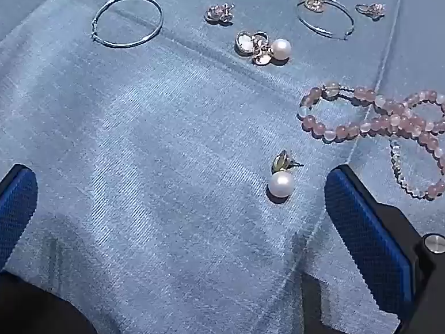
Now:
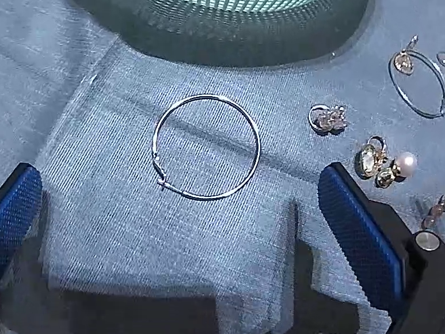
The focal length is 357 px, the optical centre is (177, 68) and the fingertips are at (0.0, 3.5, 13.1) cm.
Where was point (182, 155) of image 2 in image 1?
[111, 24]
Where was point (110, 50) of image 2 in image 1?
out of view
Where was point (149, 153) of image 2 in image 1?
[90, 21]
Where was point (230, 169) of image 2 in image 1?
[138, 34]
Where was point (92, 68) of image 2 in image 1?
out of view
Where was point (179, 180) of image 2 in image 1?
[104, 36]
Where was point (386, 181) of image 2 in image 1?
[262, 62]
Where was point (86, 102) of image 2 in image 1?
out of view
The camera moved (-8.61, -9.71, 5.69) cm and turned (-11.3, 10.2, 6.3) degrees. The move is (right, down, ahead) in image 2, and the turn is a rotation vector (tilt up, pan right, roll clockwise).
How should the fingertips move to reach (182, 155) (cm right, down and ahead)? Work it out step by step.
In image 1: (111, 24)
Lens distortion: small
Corrected for the turn = (111, 24) rotated by (11.3, -10.2, -6.3) degrees = (28, -43)
Parallax in y = -43 - 155 = -198 px
Pixels from centre = -43 - 68 = -111 px
Depth = (focal length * move down - pixels from centre * move ahead) / parallax = (357 * (-9.71) - (-111) * 5.69) / (-198) = (-3466.47 - (-631.59)) / (-198) = -2834.88 / (-198) = 14.3 cm
Right of the camera = (x - centre x) * depth / focal length = (182 - 177) * 14.3 / 357 = 0.2 cm
Down from the camera = (y - centre y) * depth / focal length = (155 - 68) * 14.3 / 357 = 3.5 cm
From the fingertips = (right, down, depth) - fingertips = (0.2, 3.5, 14.3) - (0.0, 3.5, 13.1) = (0.2, 0.0, 1.2) cm
Is that point where the fingertips would close? maybe
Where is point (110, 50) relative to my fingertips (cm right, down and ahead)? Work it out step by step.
In image 1: out of view, so can't triangulate
Estimated depth ≈ 16.4 cm
Right of the camera = (x - centre x) * depth / focal length = (110 - 177) * 16.4 / 357 = -3.1 cm
Down from the camera = (y - centre y) * depth / focal length = (50 - 68) * 16.4 / 357 = -0.8 cm
From the fingertips = (right, down, depth) - fingertips = (-3.1, -0.8, 16.4) - (0.0, 3.5, 13.1) = (-3.1, -4.3, 3.3) cm
Is that point where the fingertips would close? no
